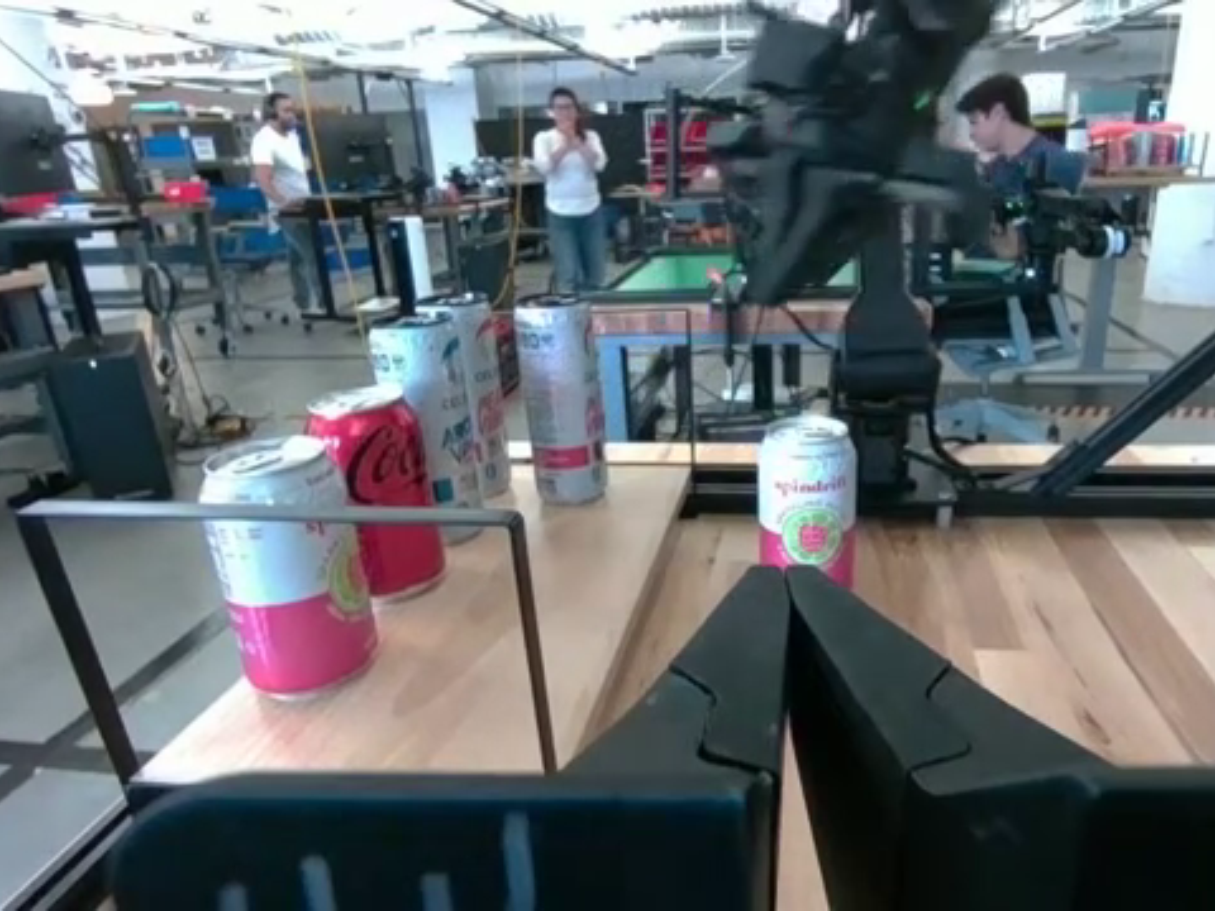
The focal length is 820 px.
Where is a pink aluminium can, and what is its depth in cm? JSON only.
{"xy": [803, 456], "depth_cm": 52.7}
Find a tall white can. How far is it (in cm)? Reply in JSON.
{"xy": [467, 307], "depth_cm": 59.5}
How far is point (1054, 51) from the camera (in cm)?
427.8
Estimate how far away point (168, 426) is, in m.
3.357
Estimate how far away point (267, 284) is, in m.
5.132
